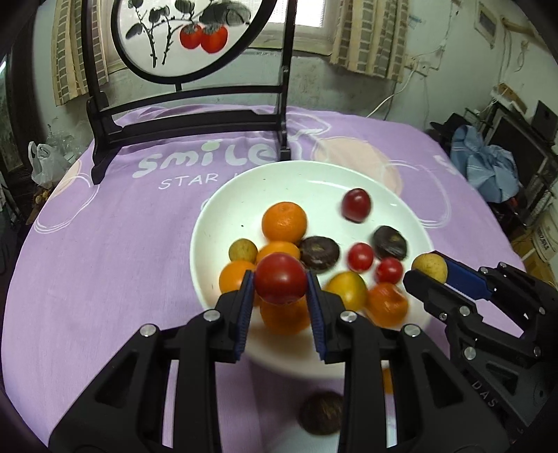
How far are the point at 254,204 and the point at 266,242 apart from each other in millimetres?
51

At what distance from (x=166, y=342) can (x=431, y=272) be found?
0.147m

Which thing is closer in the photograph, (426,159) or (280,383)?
(280,383)

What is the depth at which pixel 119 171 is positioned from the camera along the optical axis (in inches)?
11.56

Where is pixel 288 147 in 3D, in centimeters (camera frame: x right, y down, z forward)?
(1.5, -11.4, 31.9)

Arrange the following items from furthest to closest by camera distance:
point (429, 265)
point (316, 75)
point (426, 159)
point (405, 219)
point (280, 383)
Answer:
point (316, 75), point (426, 159), point (405, 219), point (280, 383), point (429, 265)

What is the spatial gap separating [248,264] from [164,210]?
14.4 centimetres

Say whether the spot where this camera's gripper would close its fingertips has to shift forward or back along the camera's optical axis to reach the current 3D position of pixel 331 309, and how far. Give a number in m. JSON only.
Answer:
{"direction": "back", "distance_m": 0.045}

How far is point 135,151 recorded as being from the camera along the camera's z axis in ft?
1.093

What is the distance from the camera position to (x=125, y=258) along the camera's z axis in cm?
19.1

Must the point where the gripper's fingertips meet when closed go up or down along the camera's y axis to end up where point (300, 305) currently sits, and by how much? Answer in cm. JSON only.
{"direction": "down", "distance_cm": 2.6}

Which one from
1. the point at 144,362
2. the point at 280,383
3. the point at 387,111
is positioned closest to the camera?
the point at 144,362

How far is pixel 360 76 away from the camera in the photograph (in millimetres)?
782

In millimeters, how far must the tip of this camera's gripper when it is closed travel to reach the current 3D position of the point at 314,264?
64

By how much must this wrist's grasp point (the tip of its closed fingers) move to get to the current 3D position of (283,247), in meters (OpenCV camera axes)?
(0.004, -0.012, 0.049)

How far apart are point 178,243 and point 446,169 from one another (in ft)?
1.690

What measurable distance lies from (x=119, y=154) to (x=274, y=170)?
0.327 metres

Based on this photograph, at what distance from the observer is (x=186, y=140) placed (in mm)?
343

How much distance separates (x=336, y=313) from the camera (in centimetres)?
8.3

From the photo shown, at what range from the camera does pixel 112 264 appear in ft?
0.600

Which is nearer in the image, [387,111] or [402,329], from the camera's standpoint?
[402,329]

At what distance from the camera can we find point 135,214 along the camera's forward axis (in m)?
0.231

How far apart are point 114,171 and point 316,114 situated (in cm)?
43.6

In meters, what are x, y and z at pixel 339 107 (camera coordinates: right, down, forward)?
(0.295, -0.558, 0.915)

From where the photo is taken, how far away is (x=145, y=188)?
0.259 meters

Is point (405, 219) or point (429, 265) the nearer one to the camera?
point (429, 265)

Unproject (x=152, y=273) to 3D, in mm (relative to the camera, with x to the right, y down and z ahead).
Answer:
(-128, 53, 186)
